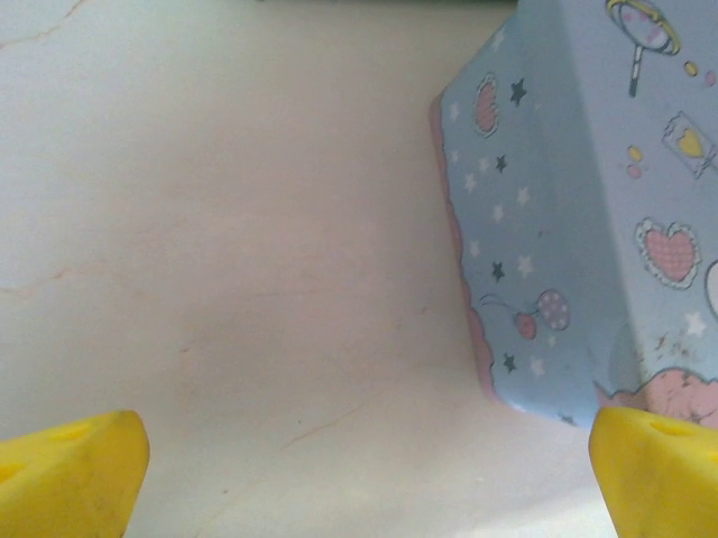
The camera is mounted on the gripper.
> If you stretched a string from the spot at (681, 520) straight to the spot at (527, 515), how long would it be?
4.3 inches
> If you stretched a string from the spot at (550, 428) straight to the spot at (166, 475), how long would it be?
5.4 inches
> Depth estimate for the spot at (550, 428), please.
6.7 inches
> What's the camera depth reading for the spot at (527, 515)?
6.4 inches
